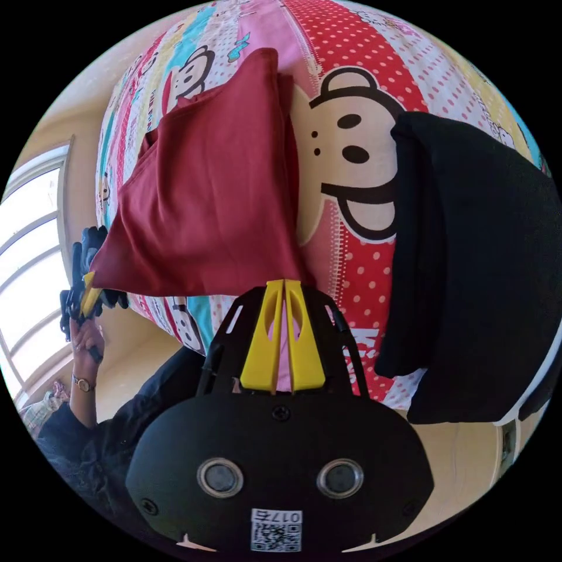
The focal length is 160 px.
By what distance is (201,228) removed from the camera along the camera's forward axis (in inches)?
6.48

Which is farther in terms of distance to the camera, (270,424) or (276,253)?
(276,253)

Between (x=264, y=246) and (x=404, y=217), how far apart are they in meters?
0.122

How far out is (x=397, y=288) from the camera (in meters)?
0.112

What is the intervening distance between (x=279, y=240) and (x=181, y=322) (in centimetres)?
27.5

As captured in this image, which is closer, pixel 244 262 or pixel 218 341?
pixel 218 341

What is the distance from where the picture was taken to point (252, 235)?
148 millimetres

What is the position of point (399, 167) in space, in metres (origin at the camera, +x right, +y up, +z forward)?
(0.086, 0.087, 0.079)

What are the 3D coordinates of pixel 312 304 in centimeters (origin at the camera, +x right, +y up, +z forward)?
(2.0, -0.9, 9.7)

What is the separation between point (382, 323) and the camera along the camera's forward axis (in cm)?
13.4

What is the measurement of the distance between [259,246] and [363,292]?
10.5 centimetres

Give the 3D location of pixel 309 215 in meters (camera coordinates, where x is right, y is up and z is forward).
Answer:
(0.025, 0.062, 0.130)

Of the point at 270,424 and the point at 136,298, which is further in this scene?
the point at 136,298

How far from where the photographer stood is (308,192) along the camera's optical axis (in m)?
0.123

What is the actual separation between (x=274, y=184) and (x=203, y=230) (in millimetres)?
95

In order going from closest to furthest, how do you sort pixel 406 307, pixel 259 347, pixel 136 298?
1. pixel 259 347
2. pixel 406 307
3. pixel 136 298

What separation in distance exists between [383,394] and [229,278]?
0.245m

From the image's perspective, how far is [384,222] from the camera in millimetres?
107

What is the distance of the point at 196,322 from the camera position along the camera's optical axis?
0.259 m

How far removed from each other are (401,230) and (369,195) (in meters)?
0.037

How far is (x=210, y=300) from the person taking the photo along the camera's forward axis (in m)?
0.233

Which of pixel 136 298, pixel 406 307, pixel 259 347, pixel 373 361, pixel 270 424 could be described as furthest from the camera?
pixel 136 298

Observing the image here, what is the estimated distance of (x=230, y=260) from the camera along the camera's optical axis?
173 mm
